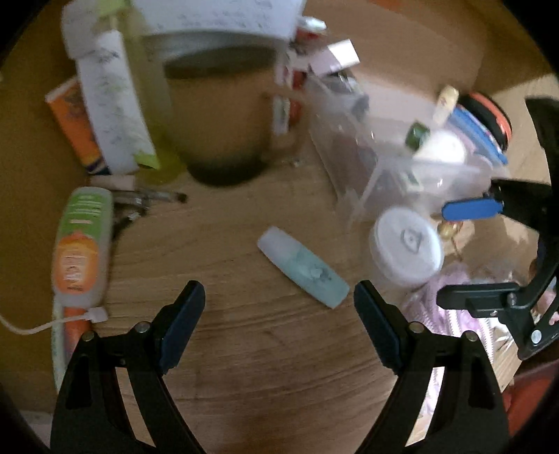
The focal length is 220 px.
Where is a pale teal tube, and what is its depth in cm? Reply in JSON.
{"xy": [302, 267], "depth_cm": 13.8}
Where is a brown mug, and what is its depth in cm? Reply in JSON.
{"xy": [224, 119], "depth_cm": 13.2}
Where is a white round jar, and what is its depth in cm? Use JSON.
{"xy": [405, 248], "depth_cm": 13.2}
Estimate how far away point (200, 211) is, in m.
0.17
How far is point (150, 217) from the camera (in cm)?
16.8
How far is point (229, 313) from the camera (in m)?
0.13
